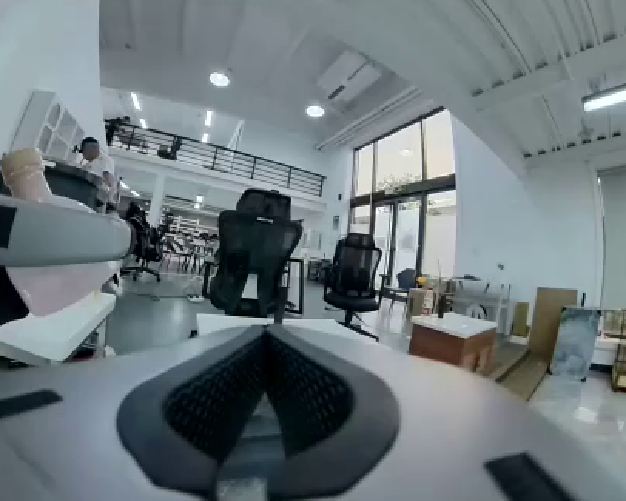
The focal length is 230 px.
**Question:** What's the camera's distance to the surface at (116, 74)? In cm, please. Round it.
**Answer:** 357 cm.

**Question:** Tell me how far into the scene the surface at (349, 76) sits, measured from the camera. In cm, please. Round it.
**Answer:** 460 cm.

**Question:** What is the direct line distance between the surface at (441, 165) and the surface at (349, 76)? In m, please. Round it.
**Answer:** 2.92 m.

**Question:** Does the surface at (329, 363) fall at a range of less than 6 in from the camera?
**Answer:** Yes.

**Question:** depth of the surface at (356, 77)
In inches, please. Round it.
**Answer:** 181 in.

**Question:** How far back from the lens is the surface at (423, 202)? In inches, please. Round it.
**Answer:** 190 in.

